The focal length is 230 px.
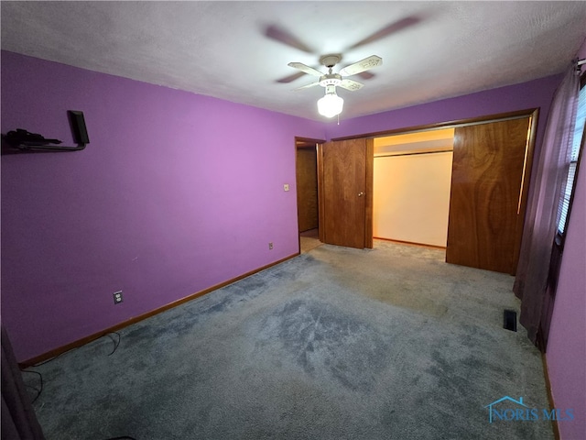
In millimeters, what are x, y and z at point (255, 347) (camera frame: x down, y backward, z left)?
(1051, -1903, 313)

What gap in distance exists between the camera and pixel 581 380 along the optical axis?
0.99 metres

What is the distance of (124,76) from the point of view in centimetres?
205

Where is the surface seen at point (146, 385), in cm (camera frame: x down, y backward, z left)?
(114, -159, 101)

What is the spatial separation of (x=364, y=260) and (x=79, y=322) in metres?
3.47

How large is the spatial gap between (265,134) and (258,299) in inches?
86.5

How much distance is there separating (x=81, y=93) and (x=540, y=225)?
3808 millimetres

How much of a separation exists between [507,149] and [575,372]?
2.70 m

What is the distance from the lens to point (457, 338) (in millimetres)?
1896

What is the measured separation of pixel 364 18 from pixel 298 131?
2.40 m

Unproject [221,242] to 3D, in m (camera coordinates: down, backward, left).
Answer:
(0.28, -2.92, 0.91)

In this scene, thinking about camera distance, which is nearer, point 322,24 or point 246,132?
point 322,24

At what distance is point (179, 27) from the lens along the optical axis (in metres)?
1.41

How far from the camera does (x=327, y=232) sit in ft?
15.3

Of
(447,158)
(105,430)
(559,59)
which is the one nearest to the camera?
(105,430)

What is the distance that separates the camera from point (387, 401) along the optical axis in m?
1.40

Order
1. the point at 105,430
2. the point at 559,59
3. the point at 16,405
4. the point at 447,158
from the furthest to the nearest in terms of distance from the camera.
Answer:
the point at 447,158, the point at 559,59, the point at 105,430, the point at 16,405

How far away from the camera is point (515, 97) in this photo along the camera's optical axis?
8.70 ft

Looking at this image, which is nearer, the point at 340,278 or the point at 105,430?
the point at 105,430

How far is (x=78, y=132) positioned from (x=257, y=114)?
1.93 meters

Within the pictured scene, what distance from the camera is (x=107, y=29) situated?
141 centimetres

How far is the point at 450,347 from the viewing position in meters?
1.80

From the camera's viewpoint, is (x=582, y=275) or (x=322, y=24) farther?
(x=322, y=24)
